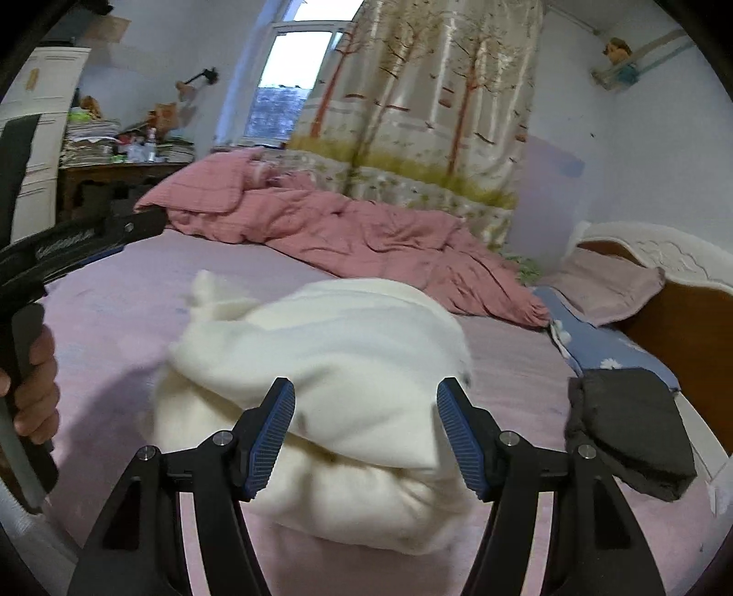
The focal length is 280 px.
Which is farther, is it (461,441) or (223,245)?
(223,245)

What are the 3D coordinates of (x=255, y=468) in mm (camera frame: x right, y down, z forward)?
(-31, 45, 66)

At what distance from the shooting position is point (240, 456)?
2.61 inches

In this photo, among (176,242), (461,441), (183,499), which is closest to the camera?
(461,441)

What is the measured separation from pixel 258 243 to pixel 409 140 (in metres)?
0.845

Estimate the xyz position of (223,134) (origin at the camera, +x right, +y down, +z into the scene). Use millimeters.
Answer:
(-903, -1118, 1381)

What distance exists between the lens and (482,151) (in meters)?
1.113

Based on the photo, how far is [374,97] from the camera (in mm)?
1095

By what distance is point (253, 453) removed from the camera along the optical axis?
0.222ft

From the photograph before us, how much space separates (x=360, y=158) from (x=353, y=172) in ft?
0.258

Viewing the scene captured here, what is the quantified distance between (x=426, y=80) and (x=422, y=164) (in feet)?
1.475

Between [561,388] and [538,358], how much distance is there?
0.107 m

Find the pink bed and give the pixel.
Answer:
(115, 321)

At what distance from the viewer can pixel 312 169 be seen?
1.208m

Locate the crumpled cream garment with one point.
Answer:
(330,362)

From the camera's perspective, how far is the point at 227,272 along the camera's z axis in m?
0.570

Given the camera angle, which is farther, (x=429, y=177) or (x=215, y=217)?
(x=429, y=177)

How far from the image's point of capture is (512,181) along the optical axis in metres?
1.180

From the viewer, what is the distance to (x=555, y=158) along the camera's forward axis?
110.9cm
